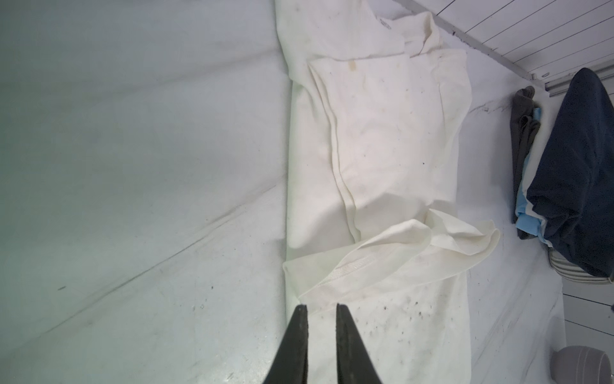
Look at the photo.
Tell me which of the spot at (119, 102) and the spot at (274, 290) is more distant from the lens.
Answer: The spot at (274, 290).
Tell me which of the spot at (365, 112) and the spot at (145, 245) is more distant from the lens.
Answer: The spot at (365, 112).
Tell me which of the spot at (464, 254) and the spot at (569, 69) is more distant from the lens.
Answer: The spot at (569, 69).
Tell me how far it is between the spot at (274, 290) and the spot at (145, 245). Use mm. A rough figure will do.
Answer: 92 mm.
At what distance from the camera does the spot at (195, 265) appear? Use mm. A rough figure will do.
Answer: 145 mm.
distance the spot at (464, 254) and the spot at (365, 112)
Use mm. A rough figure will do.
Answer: 184 mm.
